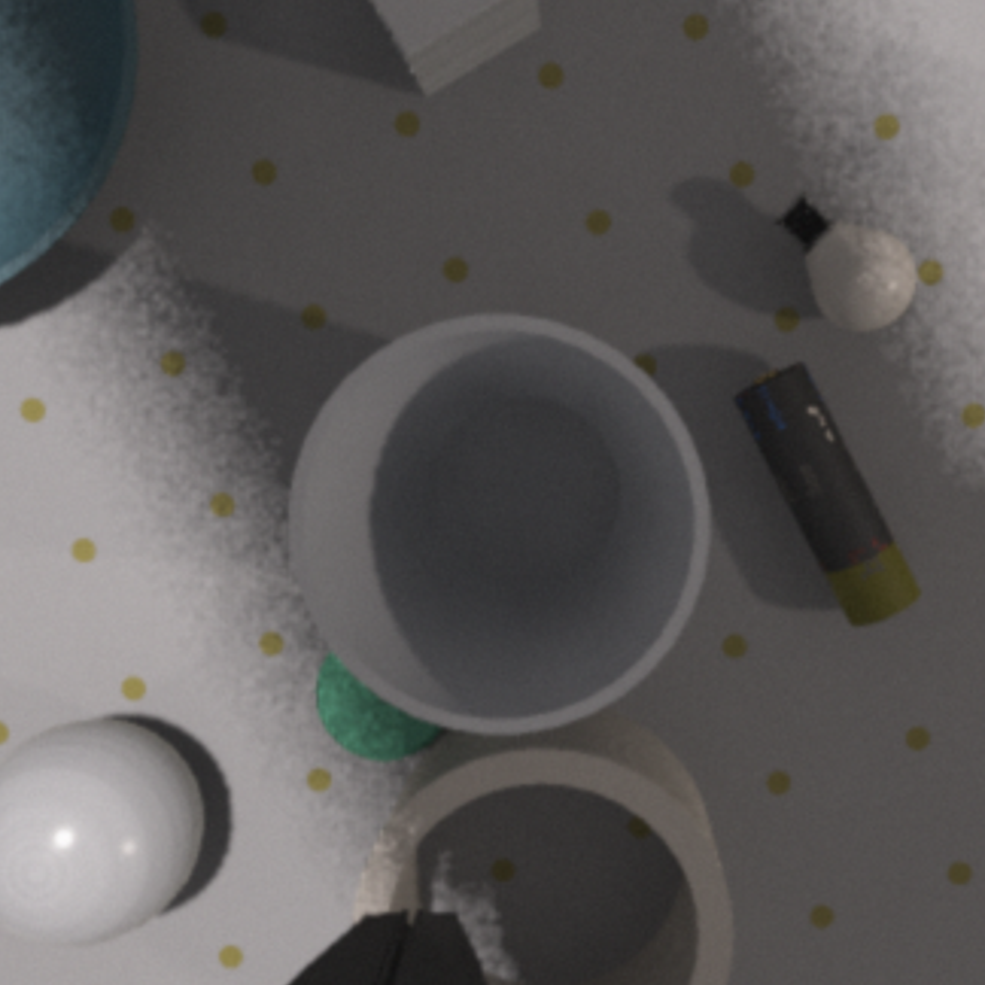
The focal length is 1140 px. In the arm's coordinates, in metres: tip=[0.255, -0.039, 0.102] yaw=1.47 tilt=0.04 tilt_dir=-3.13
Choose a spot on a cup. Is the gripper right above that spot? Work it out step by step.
Cup: pixel (500, 524)
Going straight down, the gripper lands at: (510, 645)
Error right in the image: about -0.006 m
Error up in the image: about 0.024 m
Image right, in the arm's axes = (cos(yaw), sin(yaw)) = (cos(1.47), sin(1.47)) = (0.101, 0.995)
Image up, in the arm's axes = (-sin(yaw), cos(yaw)) = (-0.995, 0.101)
Move = error right * image right + error up * image up = -0.006 * (0.101, 0.995) + 0.024 * (-0.995, 0.101) = (-0.024, -0.004) m
Target = tip + move = (0.255, -0.039) + (-0.024, -0.004) = (0.231, -0.043) m
Distance to move = sqrt((-0.024)^2 + (-0.004)^2) = 0.024 m
Lined up (within 0.02 m)? 0.024 >= 0.02, so no
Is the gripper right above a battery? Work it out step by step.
Battery: pixel (828, 497)
Going straight down, the gripper lands at: (510, 645)
Error right in the image: about 0.080 m
Error up in the image: about 0.032 m
Image right, in the arm's axes = (cos(yaw), sin(yaw)) = (cos(1.47), sin(1.47)) = (0.101, 0.995)
Image up, in the arm's axes = (-sin(yaw), cos(yaw)) = (-0.995, 0.101)
Move = error right * image right + error up * image up = 0.080 * (0.101, 0.995) + 0.032 * (-0.995, 0.101) = (-0.024, 0.083) m
Target = tip + move = (0.255, -0.039) + (-0.024, 0.083) = (0.231, 0.044) m
Distance to move = sqrt((-0.024)^2 + 0.083^2) = 0.086 m
Lined up (within 0.02 m)? 0.086 >= 0.02, so no
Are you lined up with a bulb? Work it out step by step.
Bulb: pixel (852, 269)
Going straight down, the gripper lands at: (510, 645)
Error right in the image: about 0.085 m
Error up in the image: about 0.090 m
Image right, in the arm's axes = (cos(yaw), sin(yaw)) = (cos(1.47), sin(1.47)) = (0.101, 0.995)
Image up, in the arm's axes = (-sin(yaw), cos(yaw)) = (-0.995, 0.101)
Move = error right * image right + error up * image up = 0.085 * (0.101, 0.995) + 0.090 * (-0.995, 0.101) = (-0.081, 0.094) m
Target = tip + move = (0.255, -0.039) + (-0.081, 0.094) = (0.174, 0.055) m
Distance to move = sqrt((-0.081)^2 + 0.094^2) = 0.124 m
Lined up (within 0.02 m)? 0.124 >= 0.02, so no
